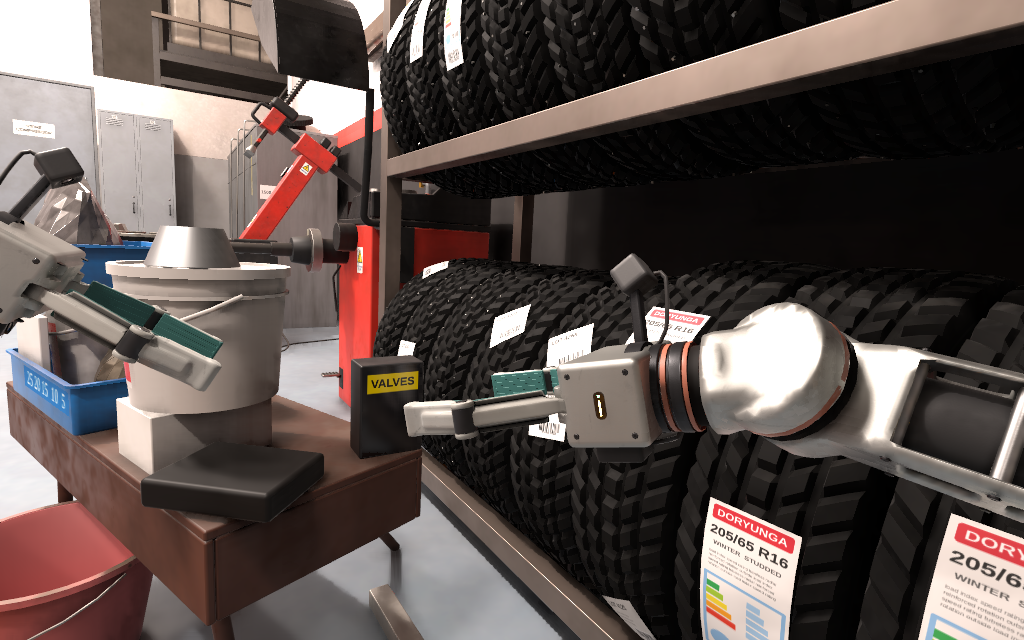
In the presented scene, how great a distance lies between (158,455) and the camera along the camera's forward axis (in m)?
0.632

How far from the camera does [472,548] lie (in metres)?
1.255

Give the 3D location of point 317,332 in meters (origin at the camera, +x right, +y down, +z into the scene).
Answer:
(-1.471, 0.095, 3.981)

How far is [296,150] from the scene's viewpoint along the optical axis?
340.0cm

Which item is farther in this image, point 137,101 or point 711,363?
point 137,101

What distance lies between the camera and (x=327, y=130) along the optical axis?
4717mm

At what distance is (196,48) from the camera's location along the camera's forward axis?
19.112ft

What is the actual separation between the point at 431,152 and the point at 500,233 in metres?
1.035

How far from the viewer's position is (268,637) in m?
0.945

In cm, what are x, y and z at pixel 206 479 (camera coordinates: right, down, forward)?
(-32.7, 17.1, 56.4)

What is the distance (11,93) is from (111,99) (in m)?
0.759

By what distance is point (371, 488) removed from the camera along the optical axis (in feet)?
2.274

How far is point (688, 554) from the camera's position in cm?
60.1

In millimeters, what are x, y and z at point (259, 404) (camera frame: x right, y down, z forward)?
(-349, 117, 728)

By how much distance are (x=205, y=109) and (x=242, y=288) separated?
637.5cm

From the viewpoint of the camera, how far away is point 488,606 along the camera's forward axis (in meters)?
1.056

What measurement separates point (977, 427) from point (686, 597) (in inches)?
17.44

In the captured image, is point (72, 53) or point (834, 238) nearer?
point (834, 238)

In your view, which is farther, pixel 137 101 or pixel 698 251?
pixel 137 101

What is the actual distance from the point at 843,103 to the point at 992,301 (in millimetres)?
276

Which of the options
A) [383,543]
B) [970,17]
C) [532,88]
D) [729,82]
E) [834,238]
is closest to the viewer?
[970,17]

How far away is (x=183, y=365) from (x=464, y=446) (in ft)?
2.462

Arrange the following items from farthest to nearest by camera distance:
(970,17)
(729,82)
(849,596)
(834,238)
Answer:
(834,238), (729,82), (849,596), (970,17)
